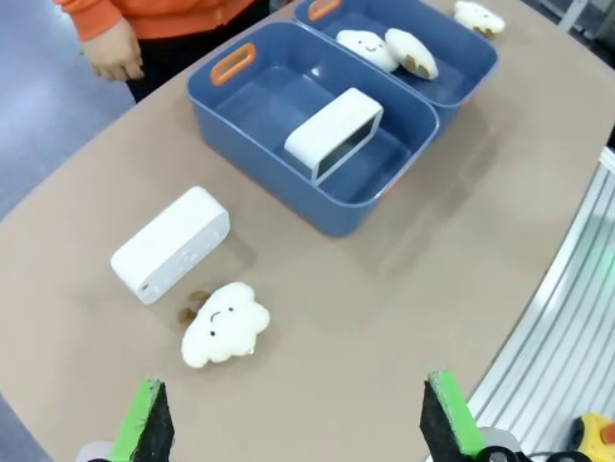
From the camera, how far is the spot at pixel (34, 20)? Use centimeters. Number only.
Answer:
195.4
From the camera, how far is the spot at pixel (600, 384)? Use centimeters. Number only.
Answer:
66.1
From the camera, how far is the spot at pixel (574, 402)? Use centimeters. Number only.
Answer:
64.3
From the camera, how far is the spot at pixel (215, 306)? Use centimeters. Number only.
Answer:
46.9
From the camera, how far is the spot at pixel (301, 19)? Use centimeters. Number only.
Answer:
64.7
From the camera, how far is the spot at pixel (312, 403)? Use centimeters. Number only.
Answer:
47.3
